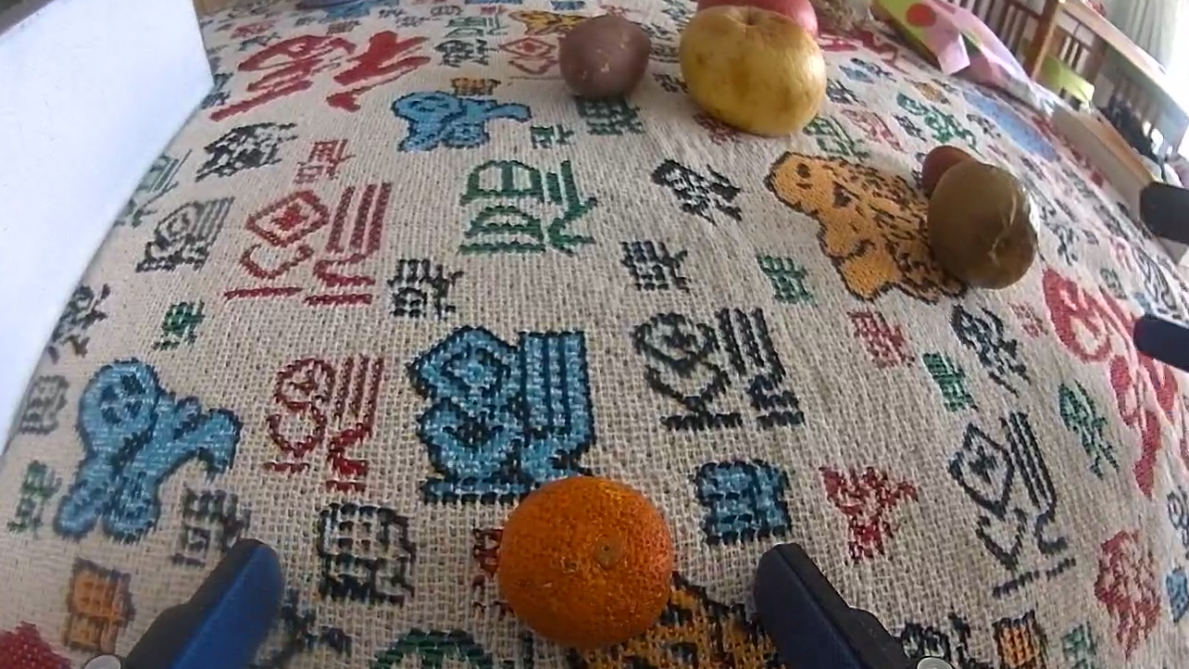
[request] Which side of the image would the yellow fruit near (752,70) move toward on its way to the green-brown round fruit near (983,225), the left or the right?
[reply] Right
[request] Moving the green-brown round fruit near (983,225) horizontally to reach the purple-brown tuber: right or left?
[reply] Left
[request] The green-brown round fruit near (983,225) is the target. Which way does the orange near (585,561) have to move in the image to reach it, right or left?
[reply] Right
[request] Which horizontal direction in the frame leads the red apple to the green-brown round fruit near (983,225)?
[reply] Right
[request] Relative to the photo, should the purple-brown tuber be pushed down or up so it arrives at the green-brown round fruit near (983,225)?
[reply] Down
[request] Using the green-brown round fruit near (983,225) as the baseline, is the orange near (585,561) farther from the camera or closer to it?
[reply] Closer
